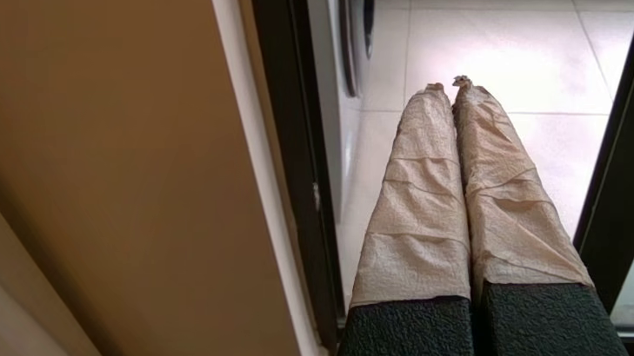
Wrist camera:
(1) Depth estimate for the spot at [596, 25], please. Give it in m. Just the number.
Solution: 1.761
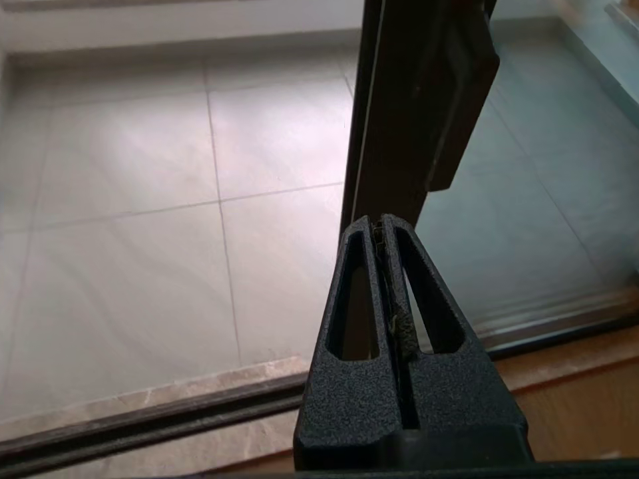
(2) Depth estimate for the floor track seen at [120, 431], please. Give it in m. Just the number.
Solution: 1.059
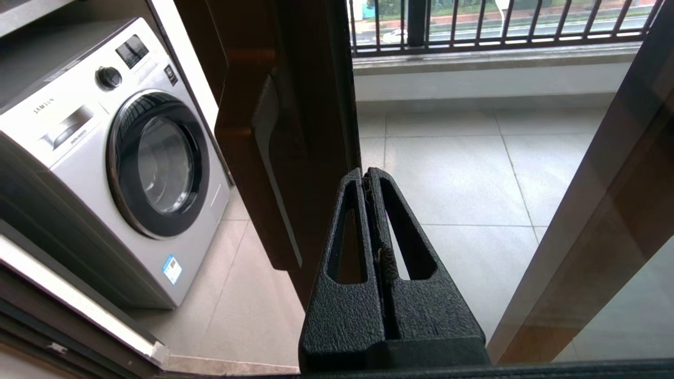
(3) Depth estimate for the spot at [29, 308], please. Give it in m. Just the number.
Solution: 0.672
